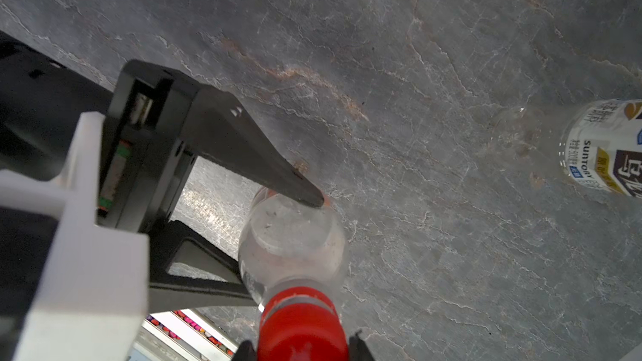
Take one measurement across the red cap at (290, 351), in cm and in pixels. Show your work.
True size: about 2.8 cm
Edges: (258, 351), (347, 351)
Size in the image = 347 - 258 = 89 px
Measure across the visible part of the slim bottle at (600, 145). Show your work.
True size: about 6.3 cm
Edges: (600, 101), (600, 189)
Size in the image = 189 - 101 = 88 px
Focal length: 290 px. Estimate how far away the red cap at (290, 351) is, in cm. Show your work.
Distance from the camera = focal length * true size / size in the image = 290 * 2.8 / 89 = 9.1 cm
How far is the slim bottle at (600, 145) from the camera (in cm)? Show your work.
Distance from the camera = focal length * true size / size in the image = 290 * 6.3 / 88 = 20.8 cm
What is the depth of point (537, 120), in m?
0.323
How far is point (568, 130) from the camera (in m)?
0.235
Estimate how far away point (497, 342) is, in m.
0.396
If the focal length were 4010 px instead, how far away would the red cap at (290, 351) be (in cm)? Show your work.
Distance from the camera = focal length * true size / size in the image = 4010 * 2.8 / 89 = 126.2 cm
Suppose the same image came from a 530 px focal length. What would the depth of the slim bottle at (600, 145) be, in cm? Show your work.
Distance from the camera = focal length * true size / size in the image = 530 * 6.3 / 88 = 37.9 cm
